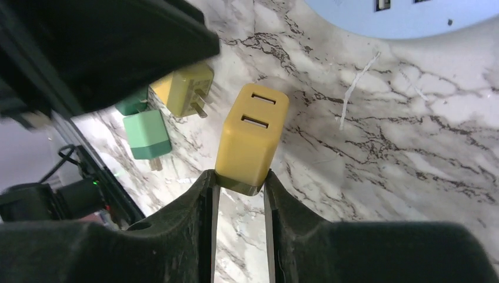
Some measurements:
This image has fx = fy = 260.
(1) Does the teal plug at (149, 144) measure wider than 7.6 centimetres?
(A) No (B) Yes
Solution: (A)
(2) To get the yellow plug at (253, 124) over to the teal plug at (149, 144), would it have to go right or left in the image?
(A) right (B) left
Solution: (B)
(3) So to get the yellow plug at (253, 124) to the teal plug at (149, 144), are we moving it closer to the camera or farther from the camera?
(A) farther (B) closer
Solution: (A)
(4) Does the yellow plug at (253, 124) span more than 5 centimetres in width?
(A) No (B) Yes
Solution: (A)
